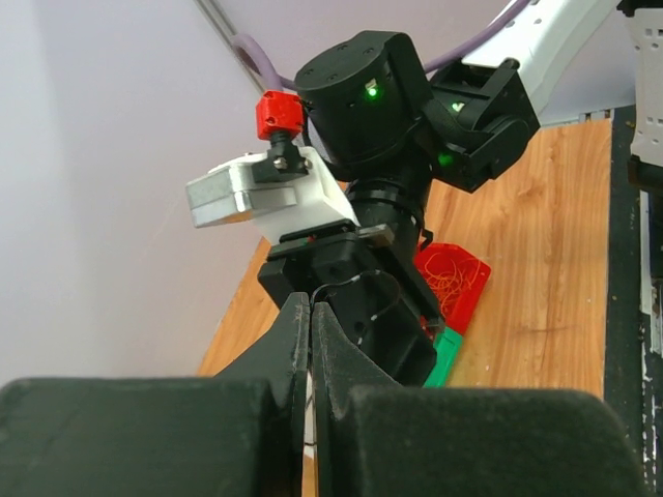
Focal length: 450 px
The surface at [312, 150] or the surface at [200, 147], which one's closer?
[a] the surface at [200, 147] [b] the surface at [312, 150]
[b]
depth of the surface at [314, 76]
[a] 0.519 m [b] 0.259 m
[b]
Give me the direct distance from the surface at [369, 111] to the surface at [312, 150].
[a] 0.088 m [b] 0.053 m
[b]
